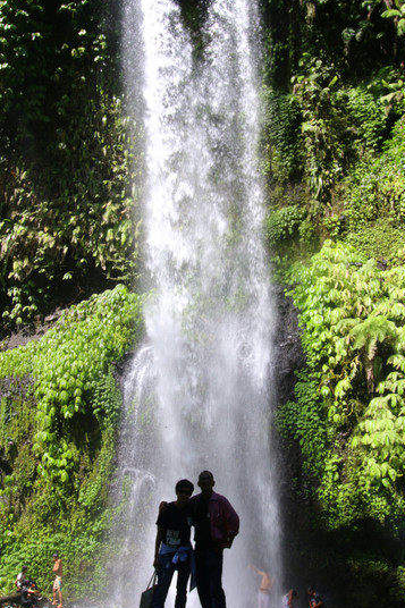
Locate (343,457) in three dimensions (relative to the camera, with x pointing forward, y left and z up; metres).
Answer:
(7.77, -1.96, -2.15)

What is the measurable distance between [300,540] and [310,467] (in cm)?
99

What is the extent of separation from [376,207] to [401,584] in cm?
611

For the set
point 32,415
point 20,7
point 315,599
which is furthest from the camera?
point 20,7

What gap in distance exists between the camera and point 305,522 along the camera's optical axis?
25.0 ft

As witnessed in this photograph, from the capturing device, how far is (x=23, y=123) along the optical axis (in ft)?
40.5

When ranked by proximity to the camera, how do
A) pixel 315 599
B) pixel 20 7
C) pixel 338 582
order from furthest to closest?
pixel 20 7 > pixel 338 582 > pixel 315 599

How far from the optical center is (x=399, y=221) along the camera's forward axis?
9644 mm

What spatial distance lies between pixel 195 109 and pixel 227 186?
6.59ft

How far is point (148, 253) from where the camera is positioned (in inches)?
438

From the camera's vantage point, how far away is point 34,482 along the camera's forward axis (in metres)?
8.94

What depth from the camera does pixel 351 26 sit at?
11.9 meters

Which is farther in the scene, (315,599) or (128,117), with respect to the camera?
(128,117)

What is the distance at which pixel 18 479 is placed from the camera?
9066 mm

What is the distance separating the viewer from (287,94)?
11865mm

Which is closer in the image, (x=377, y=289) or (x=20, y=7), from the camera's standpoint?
(x=377, y=289)

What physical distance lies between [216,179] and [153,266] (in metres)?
2.15

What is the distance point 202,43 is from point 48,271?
6.06 m

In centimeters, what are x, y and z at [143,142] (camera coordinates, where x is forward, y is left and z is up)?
(1189, 125, 342)

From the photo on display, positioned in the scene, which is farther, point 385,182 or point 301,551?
point 385,182

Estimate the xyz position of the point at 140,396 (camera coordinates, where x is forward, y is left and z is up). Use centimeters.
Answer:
(887, 100, -148)

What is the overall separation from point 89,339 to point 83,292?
7.25 feet

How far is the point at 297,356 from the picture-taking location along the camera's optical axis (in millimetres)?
8473
